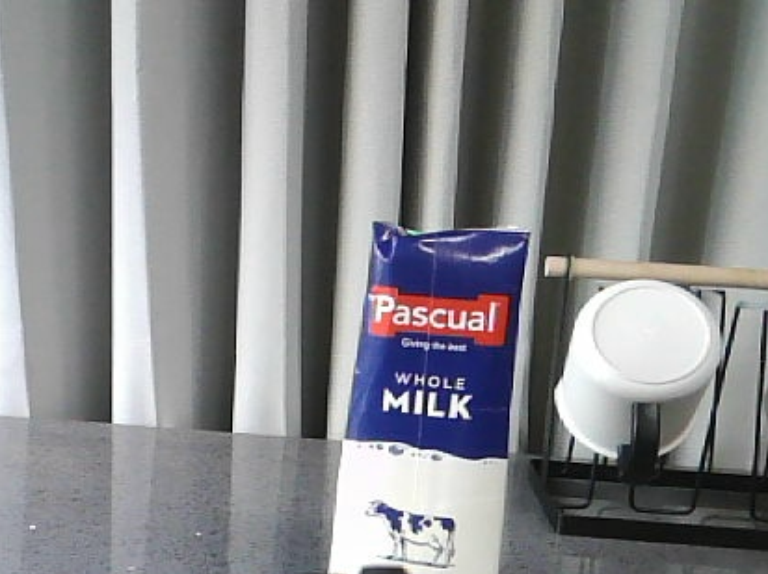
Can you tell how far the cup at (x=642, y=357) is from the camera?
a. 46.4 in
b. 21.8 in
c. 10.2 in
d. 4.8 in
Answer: b
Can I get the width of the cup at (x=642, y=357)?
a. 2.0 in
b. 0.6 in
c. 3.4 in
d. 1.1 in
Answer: c
